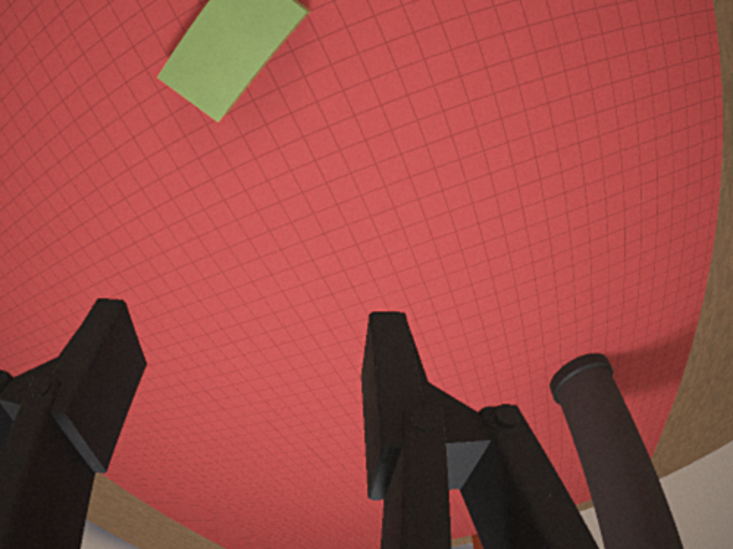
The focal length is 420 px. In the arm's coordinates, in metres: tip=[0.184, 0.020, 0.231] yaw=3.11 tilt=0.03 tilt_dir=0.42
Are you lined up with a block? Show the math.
Block: at (232, 40)
Spot straight below the gripper: (313, 98)
Error right in the picture ≈ -0.052 m
Error up in the picture ≈ 0.048 m
Picture right, in the arm's axes = (cos(yaw), sin(yaw)) = (cos(3.11), sin(3.11)) = (-1.000, 0.032)
Picture up, in the arm's axes = (-sin(yaw), cos(yaw)) = (-0.032, -1.000)
Move = error right × picture right + error up × picture up = -0.052 × (-1.000, 0.032) + 0.048 × (-0.032, -1.000) = (0.050, -0.050) m
Goal = tip + move = (0.184, 0.020) + (0.050, -0.050) = (0.234, -0.030) m
Distance to move = √(0.050² + (-0.050)²) = 0.071 m
Lined up (within 0.02 m)? 0.071 ≥ 0.02, so no
